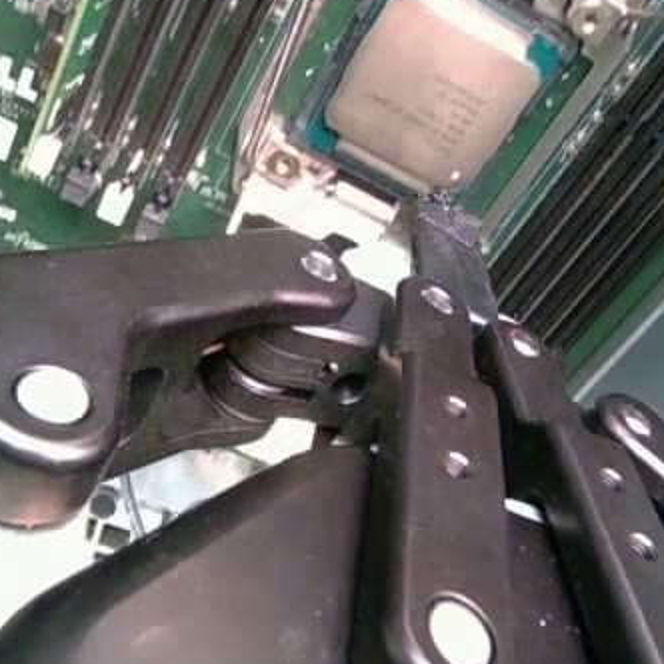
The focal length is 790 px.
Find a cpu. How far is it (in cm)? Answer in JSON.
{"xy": [435, 85], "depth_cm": 19.3}
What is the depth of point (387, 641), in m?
0.061
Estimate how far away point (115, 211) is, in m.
0.201
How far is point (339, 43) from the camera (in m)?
0.195
